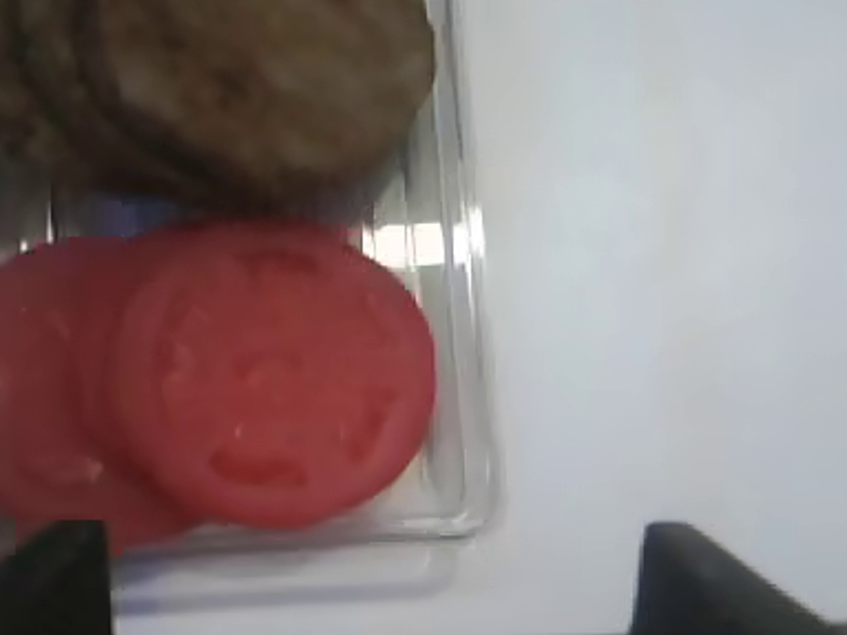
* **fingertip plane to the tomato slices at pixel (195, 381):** 13.5 centimeters
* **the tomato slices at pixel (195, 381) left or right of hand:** left
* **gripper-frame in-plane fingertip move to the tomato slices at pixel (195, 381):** left by 4.2 centimeters and down by 2.7 centimeters
